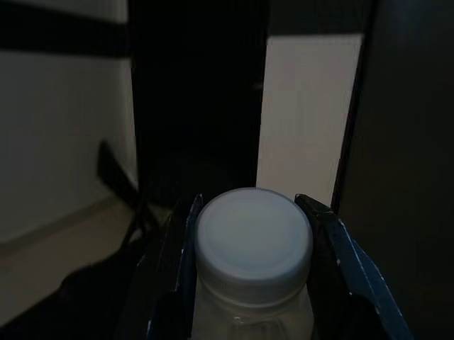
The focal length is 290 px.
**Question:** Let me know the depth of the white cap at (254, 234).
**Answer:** It's roughly 8.2 centimeters from the lens.

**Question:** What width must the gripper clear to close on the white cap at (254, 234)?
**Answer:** Best guess: 3.2 centimeters.

